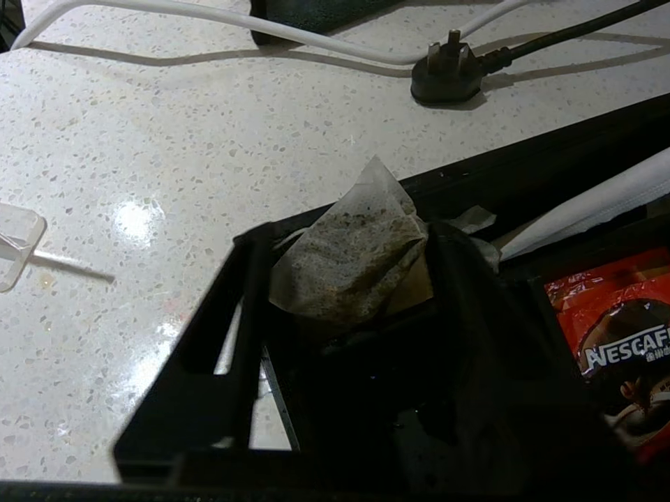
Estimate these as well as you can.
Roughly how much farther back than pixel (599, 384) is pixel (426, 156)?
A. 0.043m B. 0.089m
B
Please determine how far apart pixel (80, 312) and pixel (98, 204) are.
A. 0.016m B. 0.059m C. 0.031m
B
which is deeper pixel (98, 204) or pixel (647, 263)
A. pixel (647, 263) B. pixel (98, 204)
B
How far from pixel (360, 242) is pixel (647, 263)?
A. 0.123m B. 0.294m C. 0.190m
A
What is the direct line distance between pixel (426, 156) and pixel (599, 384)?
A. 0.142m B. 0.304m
A
